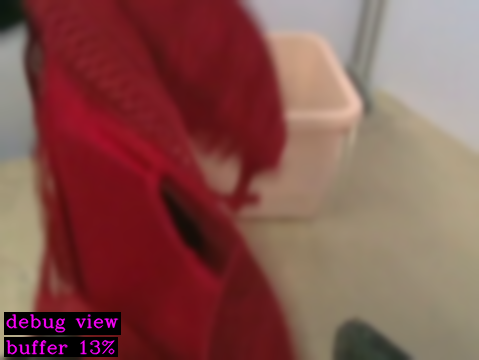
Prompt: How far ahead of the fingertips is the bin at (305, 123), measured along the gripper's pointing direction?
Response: 31.9 cm.

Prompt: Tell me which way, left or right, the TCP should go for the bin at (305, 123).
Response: Right.

